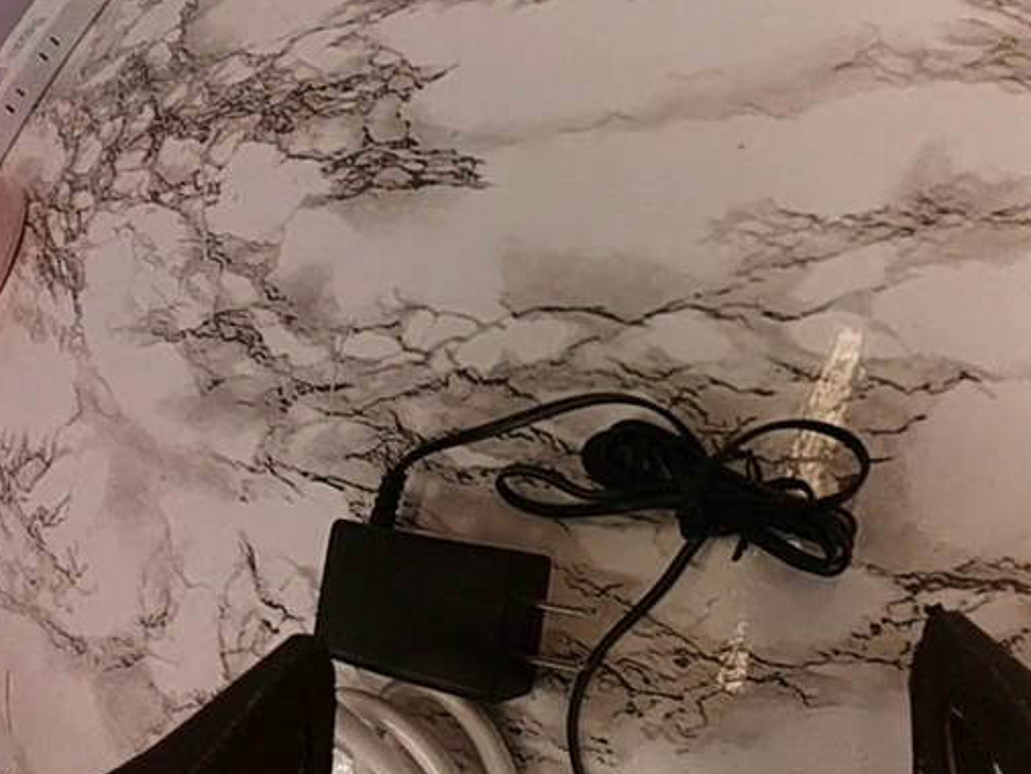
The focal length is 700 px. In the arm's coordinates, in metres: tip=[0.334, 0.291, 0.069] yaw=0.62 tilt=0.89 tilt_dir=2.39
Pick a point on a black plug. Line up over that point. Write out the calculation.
Black plug: at (441, 614)
Spot straight below the gripper: (677, 654)
Error right in the image ≈ -0.047 m
Error up in the image ≈ 0.009 m
Image right, in the arm's axes = (cos(yaw), sin(yaw)) = (cos(0.62), sin(0.62)) = (0.814, 0.581)
Image up, in the arm's axes = (-sin(yaw), cos(yaw)) = (-0.581, 0.814)
Move = error right * image right + error up * image up = -0.047 * (0.814, 0.581) + 0.009 * (-0.581, 0.814) = (-0.043, -0.020) m
Goal = tip + move = (0.334, 0.291) + (-0.043, -0.020) = (0.291, 0.271) m
Length of the move = sqrt((-0.043)^2 + (-0.020)^2) = 0.047 m
Lined up to begin with (within 0.02 m)? 0.047 >= 0.02, so no
